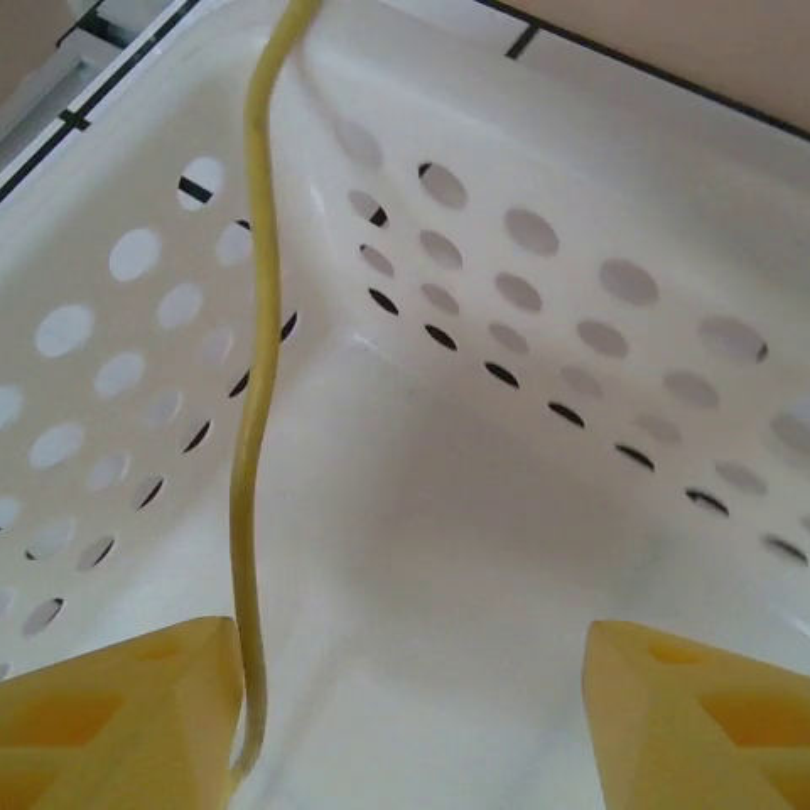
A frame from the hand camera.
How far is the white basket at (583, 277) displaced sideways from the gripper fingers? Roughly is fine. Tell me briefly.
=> 24 millimeters to the right, approximately.
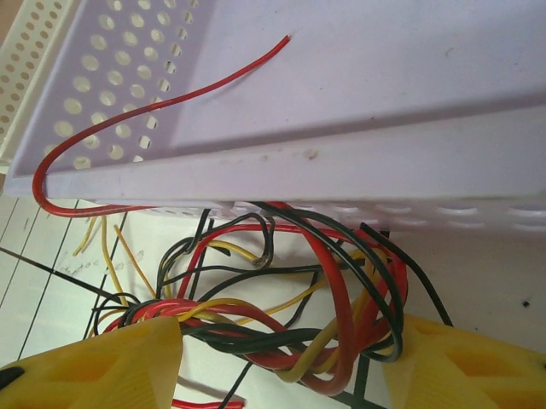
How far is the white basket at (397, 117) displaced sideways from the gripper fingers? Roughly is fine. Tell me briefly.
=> 49 millimeters to the right, approximately.
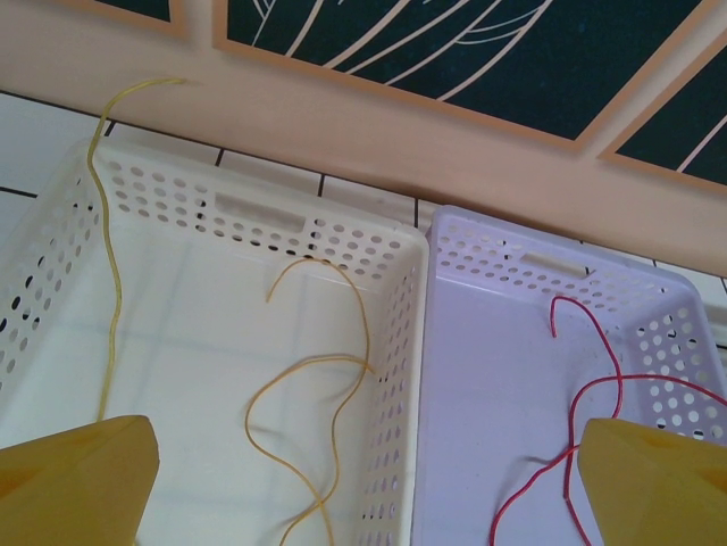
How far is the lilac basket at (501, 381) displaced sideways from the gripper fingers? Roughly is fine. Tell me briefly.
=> 118 millimeters to the right, approximately.
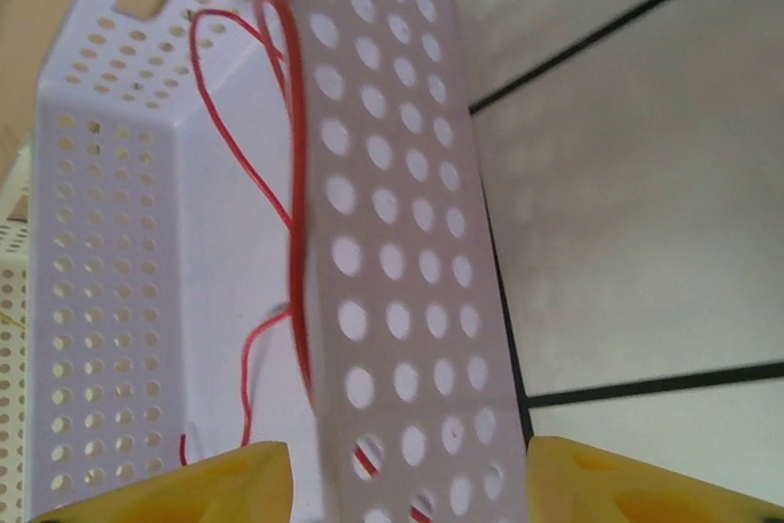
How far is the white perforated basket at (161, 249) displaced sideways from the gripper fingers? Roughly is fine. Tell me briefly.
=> 145 millimeters to the left, approximately.
